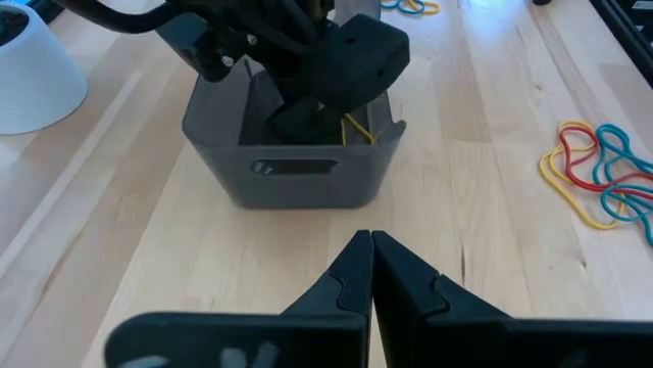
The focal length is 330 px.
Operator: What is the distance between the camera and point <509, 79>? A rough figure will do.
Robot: 36cm.
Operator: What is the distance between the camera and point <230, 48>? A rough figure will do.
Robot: 19cm.
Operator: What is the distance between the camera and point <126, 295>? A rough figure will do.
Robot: 22cm.
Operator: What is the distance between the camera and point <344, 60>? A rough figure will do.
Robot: 20cm.
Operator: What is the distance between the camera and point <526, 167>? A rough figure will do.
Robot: 29cm.
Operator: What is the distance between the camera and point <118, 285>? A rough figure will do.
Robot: 22cm.
